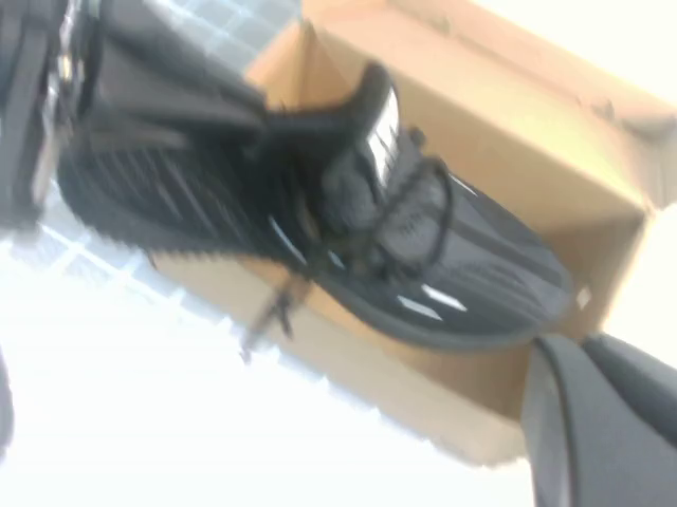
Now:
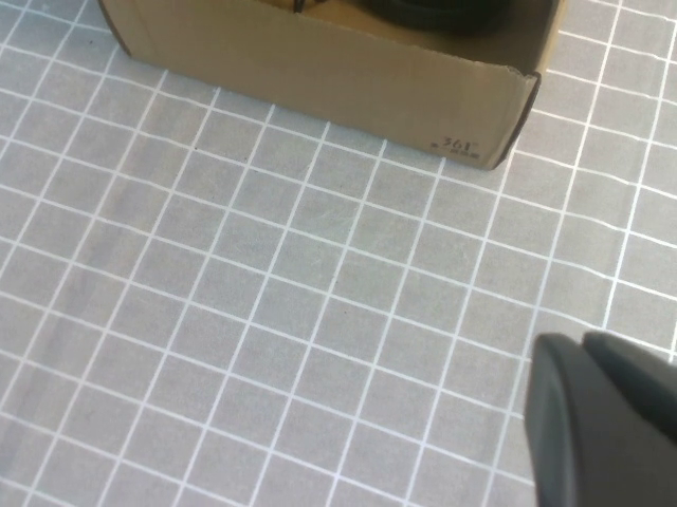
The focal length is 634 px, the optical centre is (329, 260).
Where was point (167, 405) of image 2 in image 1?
out of view
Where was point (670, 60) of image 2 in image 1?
hidden
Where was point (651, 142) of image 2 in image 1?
hidden
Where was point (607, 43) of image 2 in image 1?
hidden
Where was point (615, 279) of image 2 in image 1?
out of view
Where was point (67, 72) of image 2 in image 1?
[84, 260]
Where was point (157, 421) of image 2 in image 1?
out of view
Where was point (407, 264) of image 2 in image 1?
out of view
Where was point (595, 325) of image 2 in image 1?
out of view
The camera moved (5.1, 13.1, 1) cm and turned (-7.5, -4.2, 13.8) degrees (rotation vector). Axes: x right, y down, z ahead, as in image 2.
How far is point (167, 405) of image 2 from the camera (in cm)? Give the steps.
In image 1: out of view, so can't triangulate
Estimated depth ~ 44.9 cm
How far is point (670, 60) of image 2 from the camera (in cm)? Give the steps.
In image 1: hidden, so can't triangulate
Estimated depth ~ 51.5 cm
